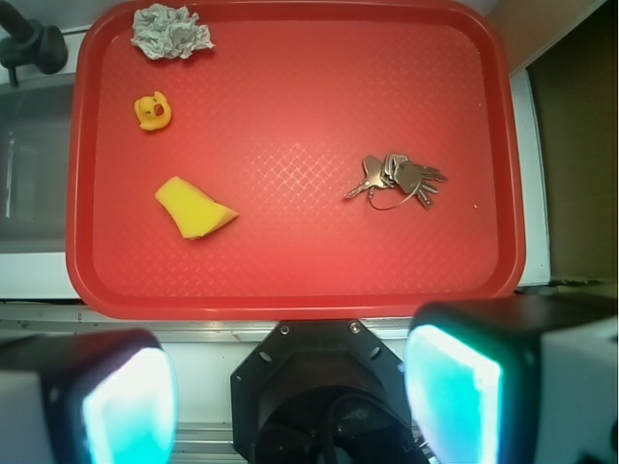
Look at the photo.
Judging from the image, how far is the paper wad near (171, 32) from the keys near (397, 180)? Roughly is fine. Reply in plain English.
~0.23 metres

Does the width of the duck near (153, 110) exceed 0.05 metres? Yes or no?
No.

How far should the jaws open to grab the sponge near (194, 207)? Roughly is fine. Reply in plain English.
Roughly 0.04 metres.

How far is the sponge near (194, 207) from where the picture was taken? Roughly is fine. Reply in plain English.
Roughly 0.26 metres.

From this vantage point, how far off is the paper wad near (171, 32)? Roughly is fine. Reply in plain English.
It's roughly 0.26 metres from the lens.

